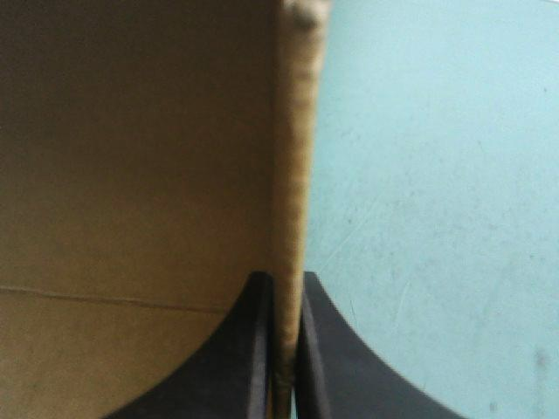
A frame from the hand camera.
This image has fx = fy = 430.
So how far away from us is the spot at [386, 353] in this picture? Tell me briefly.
The depth at the spot at [386, 353] is 0.220 metres.
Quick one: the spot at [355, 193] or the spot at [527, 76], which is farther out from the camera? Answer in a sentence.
Depth comparison of the spot at [527, 76] and the spot at [355, 193]: the farther is the spot at [527, 76].
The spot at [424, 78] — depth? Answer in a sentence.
From where the picture was taken, the spot at [424, 78] is about 0.345 metres away.
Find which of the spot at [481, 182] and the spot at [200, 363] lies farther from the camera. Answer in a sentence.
As for the spot at [481, 182] and the spot at [200, 363], the farther away is the spot at [481, 182].
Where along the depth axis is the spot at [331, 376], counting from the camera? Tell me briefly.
The spot at [331, 376] is at a depth of 0.071 metres.
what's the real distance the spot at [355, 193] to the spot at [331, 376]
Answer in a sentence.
Measured point to point, the spot at [355, 193] and the spot at [331, 376] are 0.211 metres apart.
